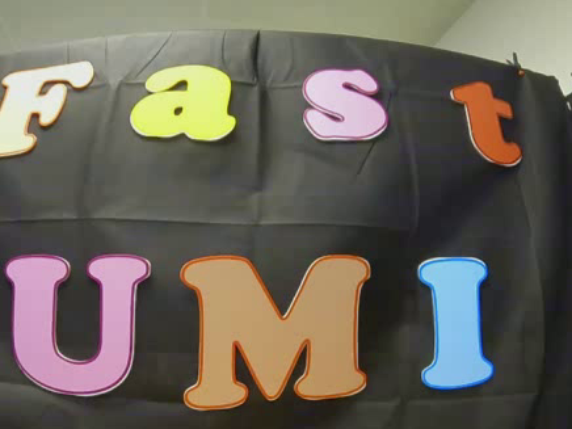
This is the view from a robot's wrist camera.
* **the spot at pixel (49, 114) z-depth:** 81 cm
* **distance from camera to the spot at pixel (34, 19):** 160 cm
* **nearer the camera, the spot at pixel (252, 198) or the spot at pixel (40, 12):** The spot at pixel (252, 198)
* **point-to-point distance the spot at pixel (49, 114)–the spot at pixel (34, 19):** 138 cm
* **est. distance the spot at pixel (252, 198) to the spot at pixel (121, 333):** 37 cm
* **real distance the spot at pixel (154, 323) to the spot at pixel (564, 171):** 86 cm
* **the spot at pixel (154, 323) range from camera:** 67 cm
